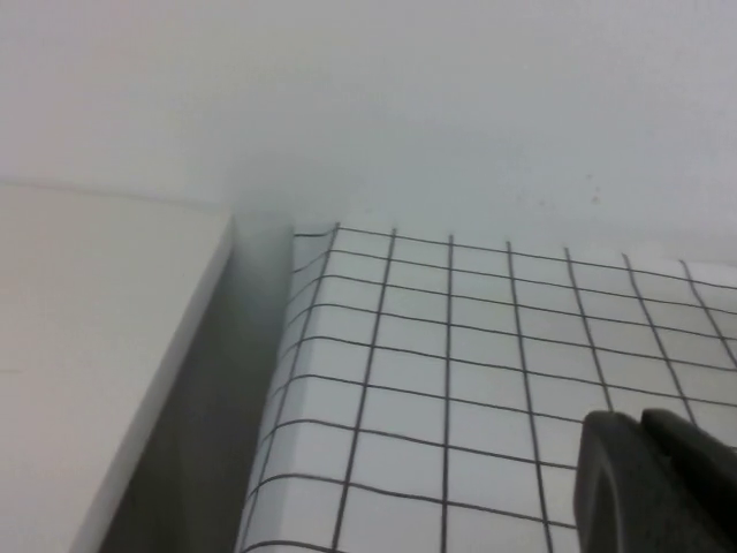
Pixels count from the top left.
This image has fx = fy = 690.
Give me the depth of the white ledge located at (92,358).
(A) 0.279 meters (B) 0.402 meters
(B)
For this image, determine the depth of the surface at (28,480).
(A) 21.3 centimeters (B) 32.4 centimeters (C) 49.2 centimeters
(B)
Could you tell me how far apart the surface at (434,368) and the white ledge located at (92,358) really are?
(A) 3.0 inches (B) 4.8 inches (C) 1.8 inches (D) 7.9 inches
(D)
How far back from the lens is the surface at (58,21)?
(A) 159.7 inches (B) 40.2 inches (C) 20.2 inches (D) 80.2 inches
(C)
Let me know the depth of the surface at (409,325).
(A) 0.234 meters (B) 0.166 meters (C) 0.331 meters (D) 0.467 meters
(D)
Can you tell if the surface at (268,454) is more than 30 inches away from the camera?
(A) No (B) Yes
(A)
